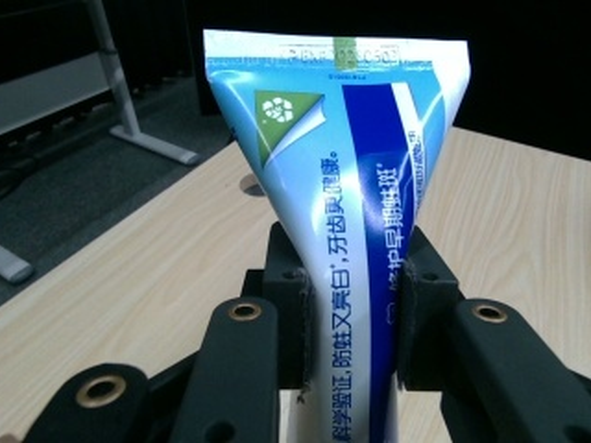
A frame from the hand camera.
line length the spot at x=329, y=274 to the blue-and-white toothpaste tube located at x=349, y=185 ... 18 mm
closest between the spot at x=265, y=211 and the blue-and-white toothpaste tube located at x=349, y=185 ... The blue-and-white toothpaste tube located at x=349, y=185
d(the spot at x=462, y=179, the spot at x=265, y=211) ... 235 mm
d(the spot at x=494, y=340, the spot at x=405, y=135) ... 44 mm
